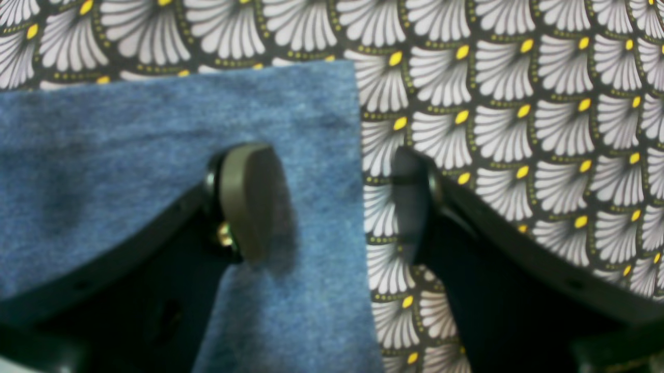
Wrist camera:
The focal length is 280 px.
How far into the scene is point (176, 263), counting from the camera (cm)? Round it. 7 cm
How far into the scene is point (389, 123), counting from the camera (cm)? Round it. 12 cm
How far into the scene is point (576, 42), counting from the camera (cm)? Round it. 12 cm
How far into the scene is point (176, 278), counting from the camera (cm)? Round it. 7 cm
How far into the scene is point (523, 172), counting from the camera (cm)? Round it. 13 cm
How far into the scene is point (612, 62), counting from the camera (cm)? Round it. 12 cm
